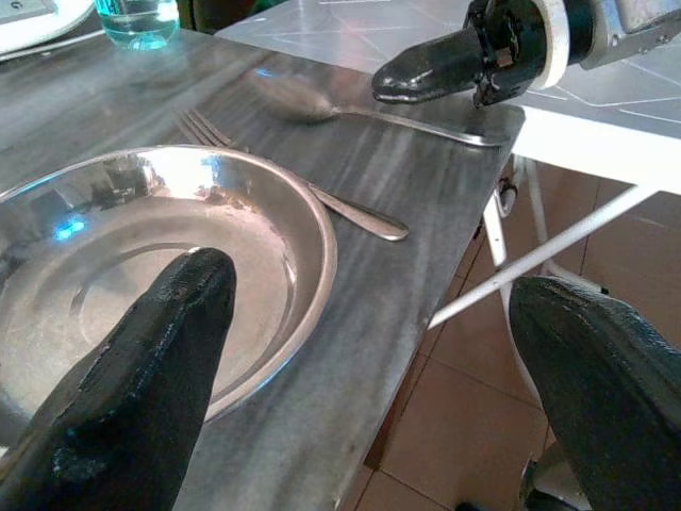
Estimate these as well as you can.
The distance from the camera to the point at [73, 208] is 21.1 cm.
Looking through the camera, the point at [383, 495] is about 80.0 cm away.
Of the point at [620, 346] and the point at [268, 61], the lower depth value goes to the point at [620, 346].
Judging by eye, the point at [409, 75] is 27.7 cm from the camera.
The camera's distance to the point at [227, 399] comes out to 13.4 cm.
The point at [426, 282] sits 21.2 cm from the camera.
